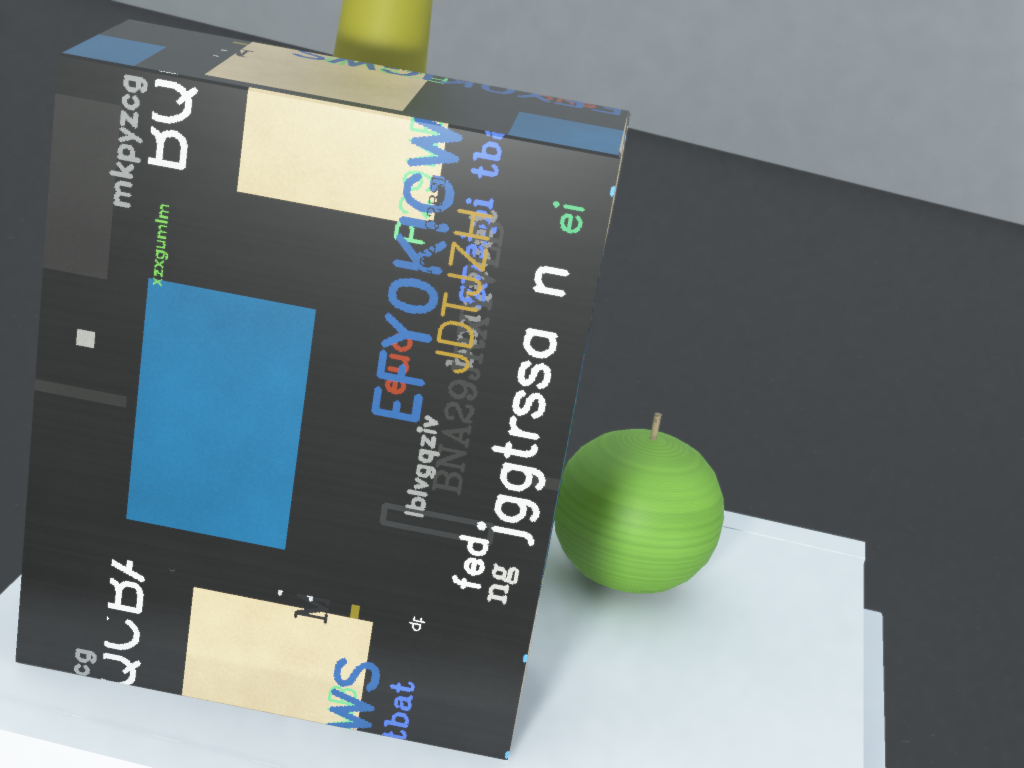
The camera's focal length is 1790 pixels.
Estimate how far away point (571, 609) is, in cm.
65.4
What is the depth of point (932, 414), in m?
2.694
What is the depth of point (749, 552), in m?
0.724
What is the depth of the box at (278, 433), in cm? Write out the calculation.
True size: about 20.1 cm
Endpoints: (228, 704), (349, 60)
Apparent size = sqrt((349 - 228)^2 + (704 - 60)^2) = 655 px
Depth = focal length * true size / apparent size = 1790 * 20.1 / 655 = 54.9 cm
